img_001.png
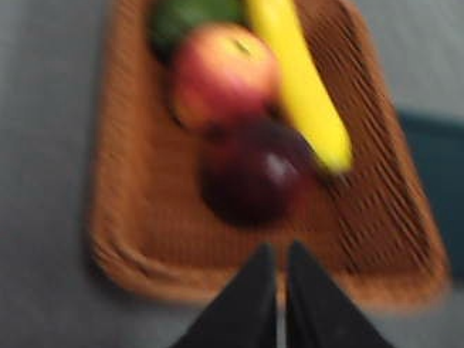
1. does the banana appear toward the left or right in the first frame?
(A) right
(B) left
A
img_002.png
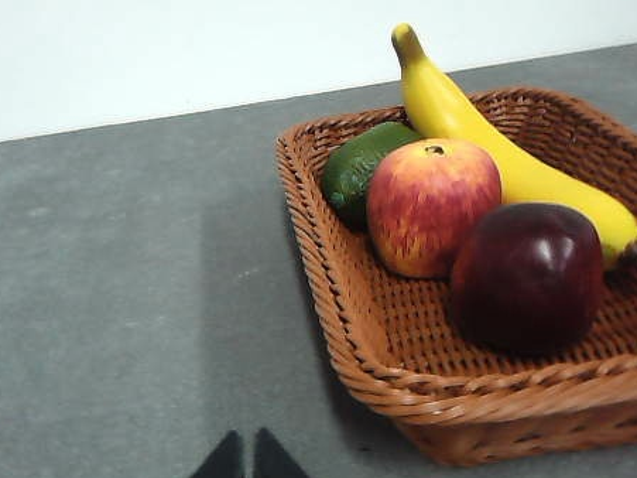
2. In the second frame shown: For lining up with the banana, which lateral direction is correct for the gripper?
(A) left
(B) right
B
